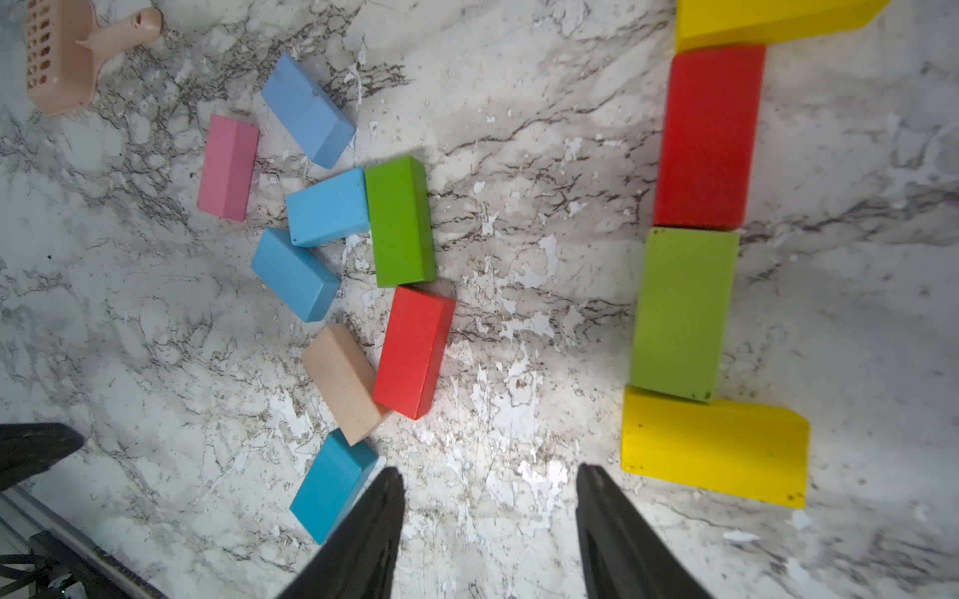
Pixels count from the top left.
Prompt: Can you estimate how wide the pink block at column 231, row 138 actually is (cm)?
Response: 3.2 cm

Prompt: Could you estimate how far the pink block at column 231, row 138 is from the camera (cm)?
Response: 21.7 cm

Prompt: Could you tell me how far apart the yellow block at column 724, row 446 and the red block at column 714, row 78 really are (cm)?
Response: 12.8 cm

